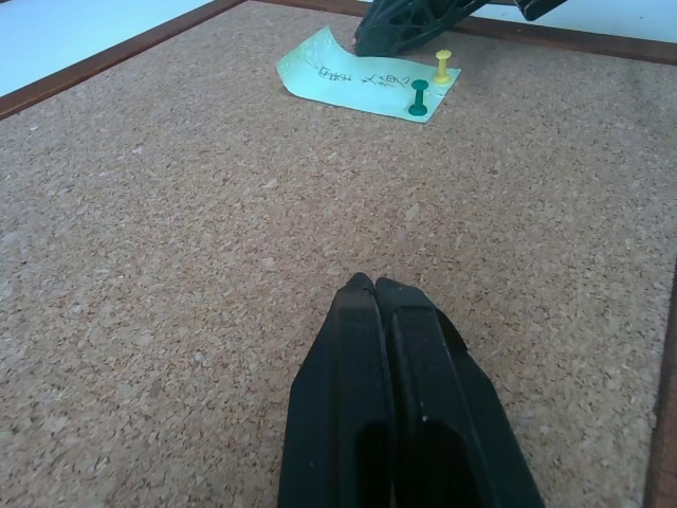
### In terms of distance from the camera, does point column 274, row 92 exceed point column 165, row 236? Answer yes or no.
yes

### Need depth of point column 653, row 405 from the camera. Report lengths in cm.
8.7 cm

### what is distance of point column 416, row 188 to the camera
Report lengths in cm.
13.7 cm

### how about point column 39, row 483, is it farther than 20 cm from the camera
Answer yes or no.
no

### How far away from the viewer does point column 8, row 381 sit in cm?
9.8 cm

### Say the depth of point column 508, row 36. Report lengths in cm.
21.3 cm

